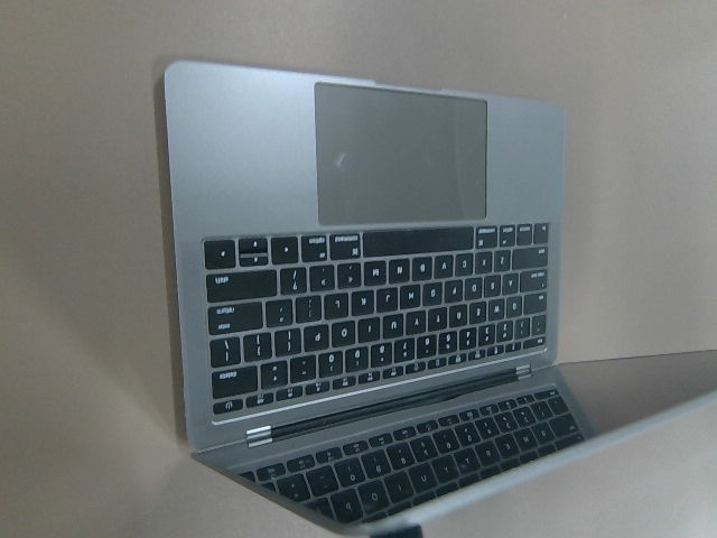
Operator: How far into the scene is the surface at column 1, row 142, counting from the camera?
Robot: 24.4 centimeters.
Operator: the depth at the surface at column 182, row 447?
Robot: 30.2 centimeters.
Operator: Can you estimate how far the surface at column 65, row 506 is from the surface at column 156, row 150?
Robot: 19.5 centimeters.
Operator: Estimate depth: the surface at column 227, row 225.
Robot: 29.3 centimeters.
Operator: The surface at column 197, row 19 is how far from the camera?
Robot: 28.1 centimeters.
Operator: depth of the surface at column 503, row 359
Robot: 41.1 centimeters.
